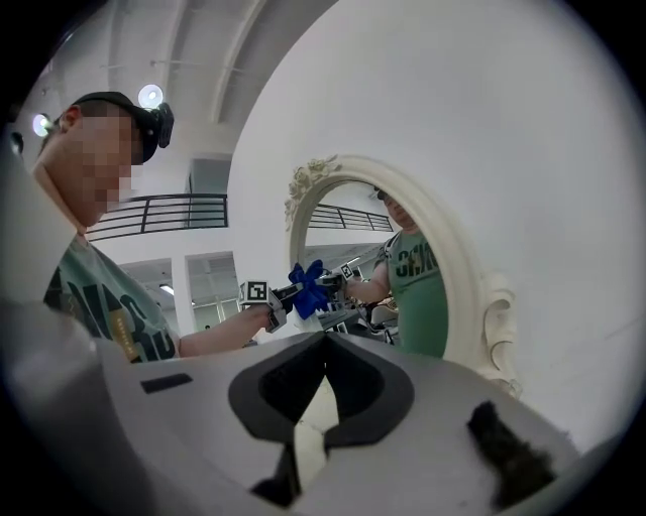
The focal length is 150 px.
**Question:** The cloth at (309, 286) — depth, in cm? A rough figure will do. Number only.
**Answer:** 51

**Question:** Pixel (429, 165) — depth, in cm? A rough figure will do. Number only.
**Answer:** 17

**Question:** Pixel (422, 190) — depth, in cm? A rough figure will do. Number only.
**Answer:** 19

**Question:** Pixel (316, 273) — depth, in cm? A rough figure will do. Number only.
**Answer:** 52

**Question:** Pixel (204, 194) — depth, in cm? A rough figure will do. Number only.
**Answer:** 259

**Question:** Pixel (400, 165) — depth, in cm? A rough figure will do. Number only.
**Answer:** 21

